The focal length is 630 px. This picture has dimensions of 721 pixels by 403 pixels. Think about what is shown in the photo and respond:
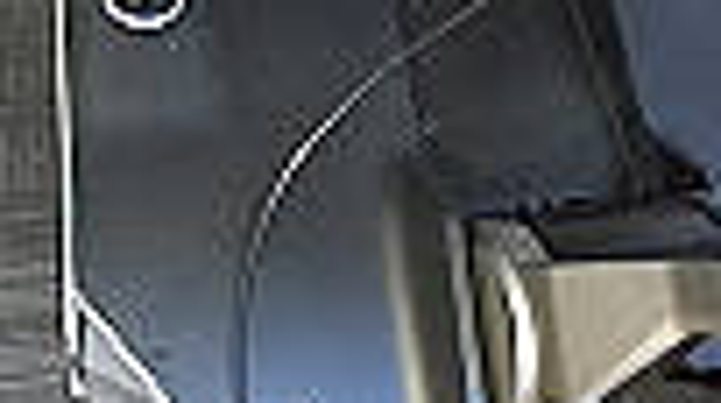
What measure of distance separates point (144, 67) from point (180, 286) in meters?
0.143

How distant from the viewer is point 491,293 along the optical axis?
373mm

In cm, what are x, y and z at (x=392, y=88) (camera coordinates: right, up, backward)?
(2.3, 8.2, -45.3)

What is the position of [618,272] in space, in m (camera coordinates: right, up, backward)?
(0.115, -0.032, -0.278)

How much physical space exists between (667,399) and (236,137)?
0.291 m

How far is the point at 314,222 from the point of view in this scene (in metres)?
0.419

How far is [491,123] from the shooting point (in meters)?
0.497

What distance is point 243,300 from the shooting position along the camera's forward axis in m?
0.398

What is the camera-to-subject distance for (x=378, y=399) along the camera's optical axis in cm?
40.0

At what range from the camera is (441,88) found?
0.498 metres

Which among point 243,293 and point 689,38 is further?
point 689,38

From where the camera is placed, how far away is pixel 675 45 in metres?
0.523

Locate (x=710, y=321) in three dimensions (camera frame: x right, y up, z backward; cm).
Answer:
(13.5, -4.6, -23.7)

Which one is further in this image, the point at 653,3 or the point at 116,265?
the point at 653,3

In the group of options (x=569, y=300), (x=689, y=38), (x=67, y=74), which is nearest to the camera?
(x=569, y=300)

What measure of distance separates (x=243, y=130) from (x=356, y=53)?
3.97 inches

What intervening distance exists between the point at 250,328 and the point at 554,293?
185 millimetres

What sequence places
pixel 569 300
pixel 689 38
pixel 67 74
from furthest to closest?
pixel 689 38 > pixel 67 74 > pixel 569 300

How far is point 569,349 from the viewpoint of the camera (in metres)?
0.311

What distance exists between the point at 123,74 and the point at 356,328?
8.66 inches

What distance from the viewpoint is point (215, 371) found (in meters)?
0.386

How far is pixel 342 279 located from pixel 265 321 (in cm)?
5.5
